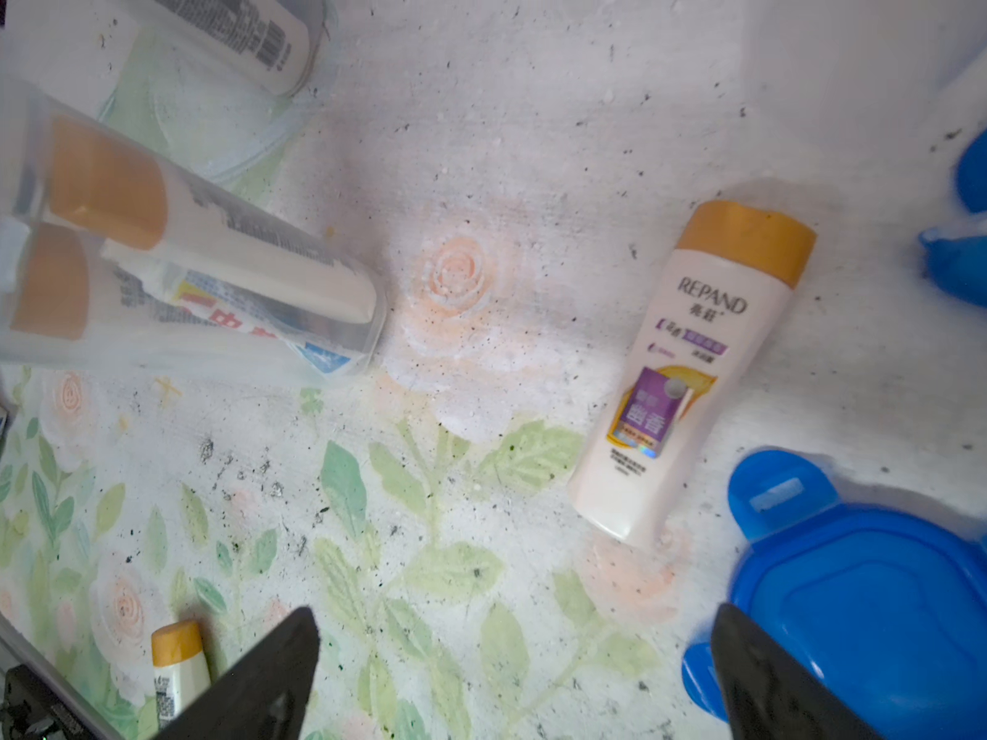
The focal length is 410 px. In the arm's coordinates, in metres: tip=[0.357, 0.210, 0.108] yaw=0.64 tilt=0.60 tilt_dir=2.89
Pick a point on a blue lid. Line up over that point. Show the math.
Blue lid: pixel (920, 618)
Spot straight below the gripper: (587, 525)
Offset right in the picture ≈ 0.107 m
Offset up in the picture ≈ -0.021 m
Picture right, in the arm's axes = (cos(yaw), sin(yaw)) = (cos(0.64), sin(0.64)) = (0.802, 0.597)
Picture up, in the arm's axes = (-sin(yaw), cos(yaw)) = (-0.597, 0.802)
Move = offset right × picture right + offset up × picture up = 0.107 × (0.802, 0.597) + (-0.021) × (-0.597, 0.802) = (0.098, 0.047) m
New position = tip + move = (0.357, 0.210) + (0.098, 0.047) = (0.455, 0.257) m
Length of the move = √(0.098² + 0.047²) = 0.109 m
Already lined up (within 0.02 m)? 0.109 ≥ 0.02, so no
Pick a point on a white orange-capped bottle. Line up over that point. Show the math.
White orange-capped bottle: pixel (743, 250)
Spot straight below the gripper: (587, 525)
Offset right in the picture ≈ 0.052 m
Offset up in the picture ≈ 0.093 m
Picture right, in the arm's axes = (cos(yaw), sin(yaw)) = (cos(0.64), sin(0.64)) = (0.802, 0.597)
Picture up, in the arm's axes = (-sin(yaw), cos(yaw)) = (-0.597, 0.802)
Move = offset right × picture right + offset up × picture up = 0.052 × (0.802, 0.597) + 0.093 × (-0.597, 0.802) = (-0.014, 0.106) m
New position = tip + move = (0.357, 0.210) + (-0.014, 0.106) = (0.343, 0.316) m
Length of the move = √((-0.014)² + 0.106²) = 0.107 m
Already lined up (within 0.02 m)? 0.107 ≥ 0.02, so no
